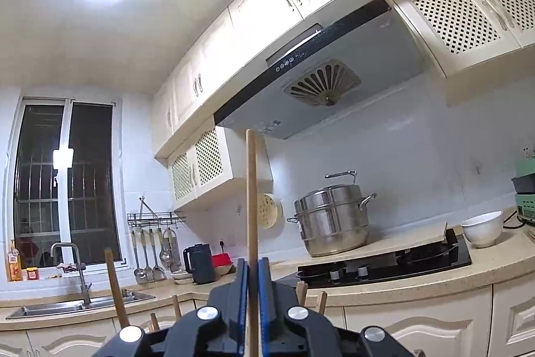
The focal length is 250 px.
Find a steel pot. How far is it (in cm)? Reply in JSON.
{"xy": [332, 218], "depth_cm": 86.5}
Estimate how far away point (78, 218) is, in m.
1.45
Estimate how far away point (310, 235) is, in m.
0.92
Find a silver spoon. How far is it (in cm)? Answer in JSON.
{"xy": [138, 272], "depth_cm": 153.4}
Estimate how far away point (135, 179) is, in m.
1.72
